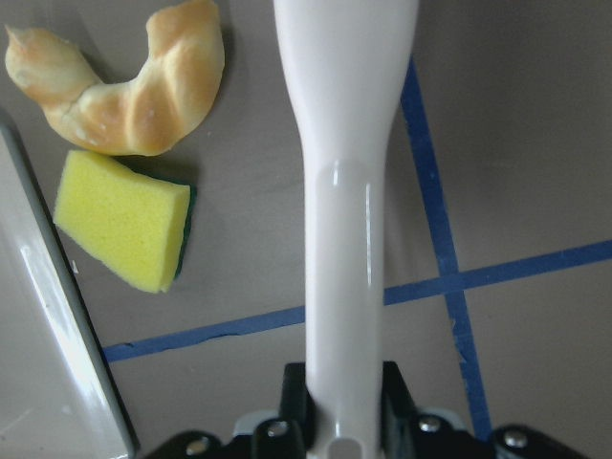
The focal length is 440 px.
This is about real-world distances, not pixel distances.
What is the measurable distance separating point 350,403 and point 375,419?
11 millimetres

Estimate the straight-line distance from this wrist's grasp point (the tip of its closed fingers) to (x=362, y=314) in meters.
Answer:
0.044

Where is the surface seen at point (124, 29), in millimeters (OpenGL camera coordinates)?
(-89, 95, -211)

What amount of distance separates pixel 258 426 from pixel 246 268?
130 mm

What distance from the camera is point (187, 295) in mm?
249

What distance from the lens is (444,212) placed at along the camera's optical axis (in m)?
0.220

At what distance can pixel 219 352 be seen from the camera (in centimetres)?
25.8

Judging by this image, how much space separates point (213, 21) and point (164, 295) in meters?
0.147

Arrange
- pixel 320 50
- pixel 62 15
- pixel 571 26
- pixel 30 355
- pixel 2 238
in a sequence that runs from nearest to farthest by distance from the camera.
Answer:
pixel 320 50 → pixel 571 26 → pixel 62 15 → pixel 2 238 → pixel 30 355

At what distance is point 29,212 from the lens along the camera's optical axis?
247 mm

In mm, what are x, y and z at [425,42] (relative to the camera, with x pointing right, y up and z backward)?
(51, 83, -199)

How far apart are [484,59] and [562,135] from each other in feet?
0.165

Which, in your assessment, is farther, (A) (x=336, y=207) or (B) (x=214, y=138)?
(B) (x=214, y=138)

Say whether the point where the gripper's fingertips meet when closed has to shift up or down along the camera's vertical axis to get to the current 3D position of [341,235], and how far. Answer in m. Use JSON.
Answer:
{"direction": "up", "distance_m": 0.057}

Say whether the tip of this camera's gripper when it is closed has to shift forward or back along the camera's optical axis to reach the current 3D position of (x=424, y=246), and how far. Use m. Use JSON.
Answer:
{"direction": "forward", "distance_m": 0.066}

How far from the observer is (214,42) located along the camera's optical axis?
19.7 centimetres

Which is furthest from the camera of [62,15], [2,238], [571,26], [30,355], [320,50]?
[30,355]

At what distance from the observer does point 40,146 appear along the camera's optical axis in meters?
0.236

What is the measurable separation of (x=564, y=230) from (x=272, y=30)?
0.554 ft

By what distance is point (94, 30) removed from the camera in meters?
0.214

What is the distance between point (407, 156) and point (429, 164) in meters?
0.012

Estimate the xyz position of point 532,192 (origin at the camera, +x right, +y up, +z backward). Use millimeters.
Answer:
(106, 16, -211)

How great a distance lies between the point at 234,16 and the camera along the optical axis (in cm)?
20.3

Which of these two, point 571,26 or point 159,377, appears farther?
point 159,377

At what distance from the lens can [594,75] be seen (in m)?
0.194

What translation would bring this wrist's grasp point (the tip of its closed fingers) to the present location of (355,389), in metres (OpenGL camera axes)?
(0.002, 0.011, 0.027)
